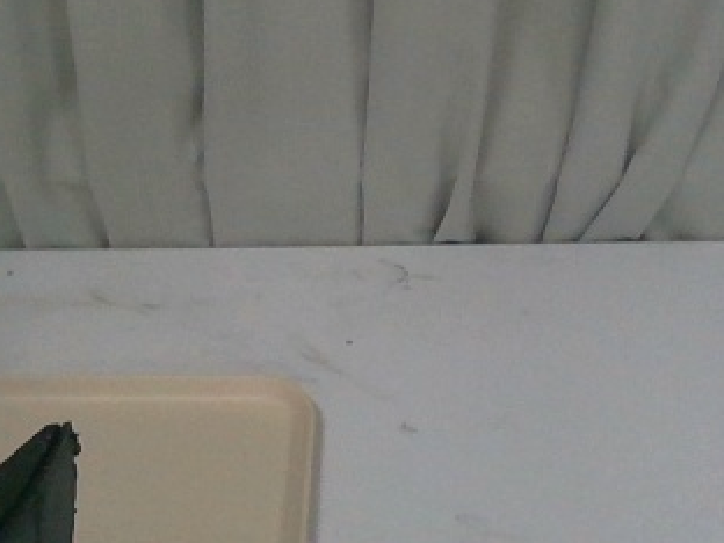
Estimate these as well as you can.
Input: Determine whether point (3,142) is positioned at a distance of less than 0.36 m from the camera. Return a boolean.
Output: False
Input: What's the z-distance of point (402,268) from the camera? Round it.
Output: 0.61 m.
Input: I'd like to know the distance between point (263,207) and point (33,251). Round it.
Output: 0.17 m.
